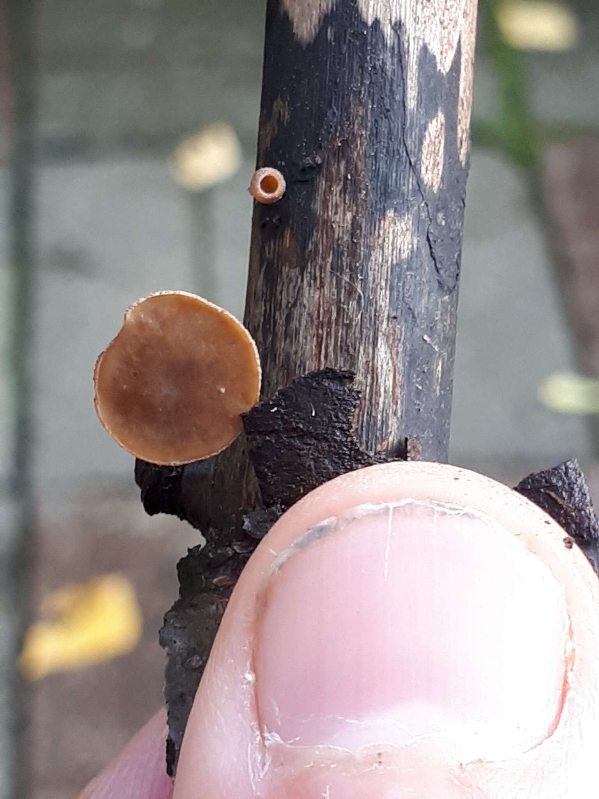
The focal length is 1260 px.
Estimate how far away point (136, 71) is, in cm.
45.5
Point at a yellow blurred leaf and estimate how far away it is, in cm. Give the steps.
Position in the image: (83, 627)
Endpoints: (19, 666), (134, 595)
Span in pixels = sqrt((134 - 19)**2 + (666 - 595)**2) = 135 px
True span ~ 3.8 cm
Distance from the camera = focal length * true span / span in pixels = 1260 * 3.8 / 135 = 35.5 cm
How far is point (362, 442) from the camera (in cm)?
18.8
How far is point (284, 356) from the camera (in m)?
0.190
